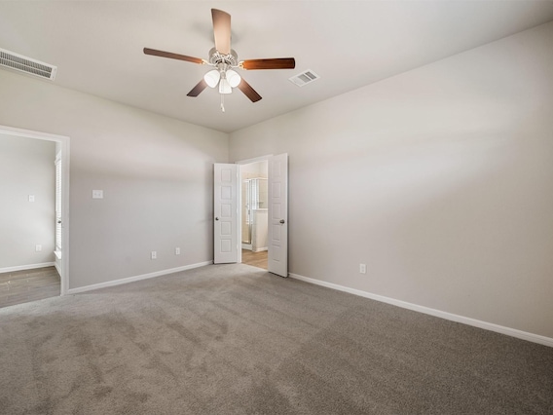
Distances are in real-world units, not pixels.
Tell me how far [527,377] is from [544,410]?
336mm

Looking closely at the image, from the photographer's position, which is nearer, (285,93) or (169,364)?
(169,364)

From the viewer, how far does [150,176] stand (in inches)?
157

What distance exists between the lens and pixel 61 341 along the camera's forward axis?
2025mm

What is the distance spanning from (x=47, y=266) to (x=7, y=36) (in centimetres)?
428

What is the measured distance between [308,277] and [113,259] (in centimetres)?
311

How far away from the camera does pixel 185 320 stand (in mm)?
2493

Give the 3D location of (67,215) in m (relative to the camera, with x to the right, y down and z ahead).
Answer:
(-2.93, 0.12, 3.10)

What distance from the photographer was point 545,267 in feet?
7.46

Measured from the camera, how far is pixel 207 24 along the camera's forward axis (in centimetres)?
209

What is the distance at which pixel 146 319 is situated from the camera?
2489mm

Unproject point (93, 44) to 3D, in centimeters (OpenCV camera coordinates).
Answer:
(-186, -165, 226)

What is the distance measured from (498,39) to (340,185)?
2.14 meters

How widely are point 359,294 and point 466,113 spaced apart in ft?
8.16

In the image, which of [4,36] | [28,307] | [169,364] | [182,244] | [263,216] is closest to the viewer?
[169,364]

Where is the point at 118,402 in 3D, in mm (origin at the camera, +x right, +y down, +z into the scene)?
(-998, 1226, 1411)

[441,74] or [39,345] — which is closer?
[39,345]

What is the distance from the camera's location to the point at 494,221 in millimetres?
2482

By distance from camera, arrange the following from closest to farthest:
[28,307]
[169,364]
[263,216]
[169,364], [28,307], [263,216]

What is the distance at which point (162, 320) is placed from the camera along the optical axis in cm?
246

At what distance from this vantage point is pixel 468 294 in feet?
8.53

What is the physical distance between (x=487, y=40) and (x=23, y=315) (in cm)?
572

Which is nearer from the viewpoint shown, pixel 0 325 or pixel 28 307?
pixel 0 325
